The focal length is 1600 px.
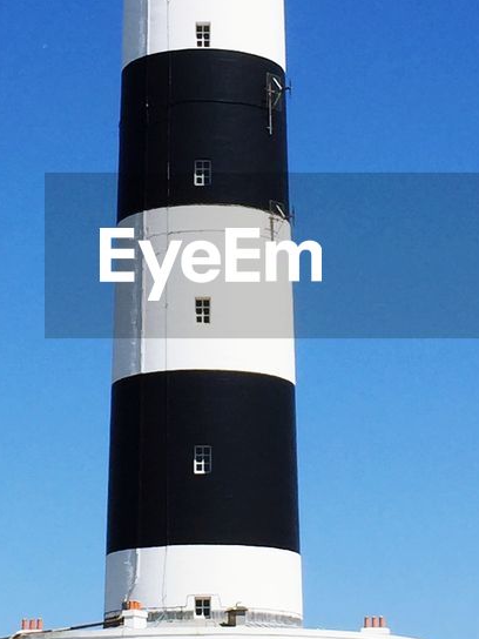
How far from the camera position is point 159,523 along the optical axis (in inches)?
1274

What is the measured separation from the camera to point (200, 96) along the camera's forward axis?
34200 mm

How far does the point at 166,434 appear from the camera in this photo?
3254cm

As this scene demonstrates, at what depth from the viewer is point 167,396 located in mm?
32789

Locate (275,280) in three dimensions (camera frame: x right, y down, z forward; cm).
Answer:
(76, -84, 3401)

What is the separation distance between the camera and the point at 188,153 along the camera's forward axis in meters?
33.8

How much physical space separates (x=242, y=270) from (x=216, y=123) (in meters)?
3.23

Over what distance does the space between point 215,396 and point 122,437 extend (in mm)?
2233

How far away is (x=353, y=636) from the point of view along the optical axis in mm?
32576

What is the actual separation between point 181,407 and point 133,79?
7582 mm

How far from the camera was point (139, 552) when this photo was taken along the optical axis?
3256 cm

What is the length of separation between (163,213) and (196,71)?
323 cm

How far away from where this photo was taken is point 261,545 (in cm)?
3266

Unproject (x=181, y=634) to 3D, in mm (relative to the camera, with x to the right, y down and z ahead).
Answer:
(-1130, 6098, 31243)

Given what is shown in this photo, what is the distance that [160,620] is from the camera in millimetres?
32075

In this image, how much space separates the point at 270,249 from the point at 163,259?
230cm

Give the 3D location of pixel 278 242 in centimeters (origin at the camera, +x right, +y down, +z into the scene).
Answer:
(84, -166, 3432)

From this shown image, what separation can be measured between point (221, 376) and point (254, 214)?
3621 mm
